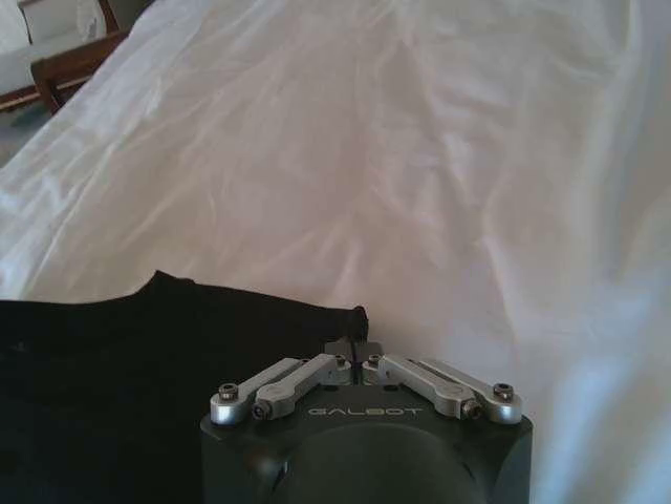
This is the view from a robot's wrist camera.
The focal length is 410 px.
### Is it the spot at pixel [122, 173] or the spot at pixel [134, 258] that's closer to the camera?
the spot at pixel [134, 258]

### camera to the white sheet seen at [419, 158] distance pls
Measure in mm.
360 mm

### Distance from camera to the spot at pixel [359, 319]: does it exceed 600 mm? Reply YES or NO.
NO

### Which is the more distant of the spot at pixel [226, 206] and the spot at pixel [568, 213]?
the spot at pixel [226, 206]

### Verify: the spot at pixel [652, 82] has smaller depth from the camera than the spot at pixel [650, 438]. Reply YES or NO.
NO

